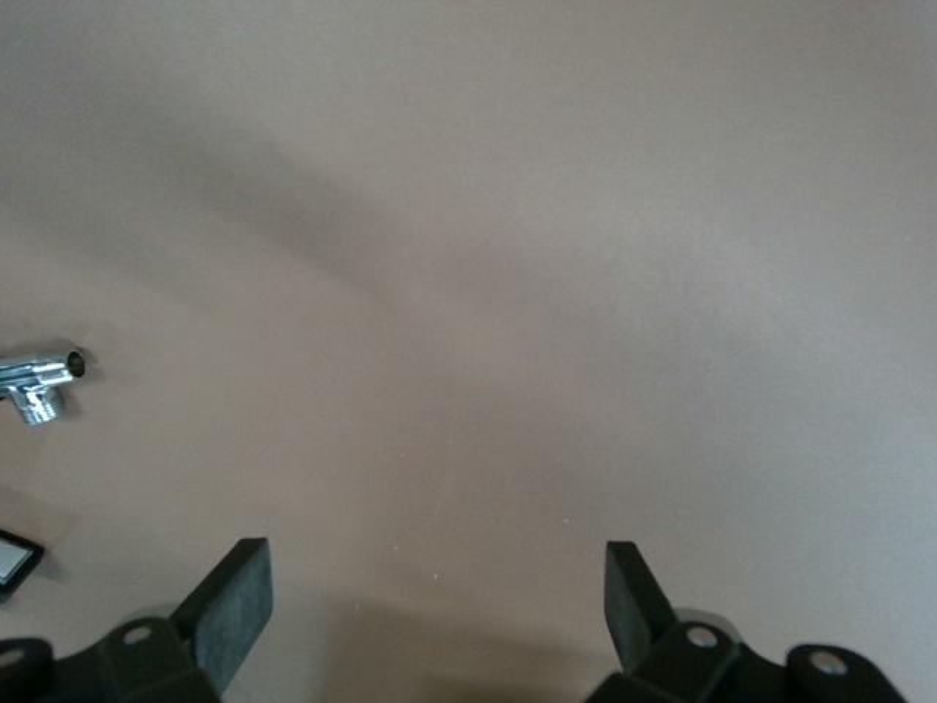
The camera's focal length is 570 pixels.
offset fingertips→the small chrome pipe fitting, gripper frame, all three axes
I need it in cm. Return JSON. Positive means right and down and forward. Answer: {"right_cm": -22.2, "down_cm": -3.9, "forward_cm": 13.5}
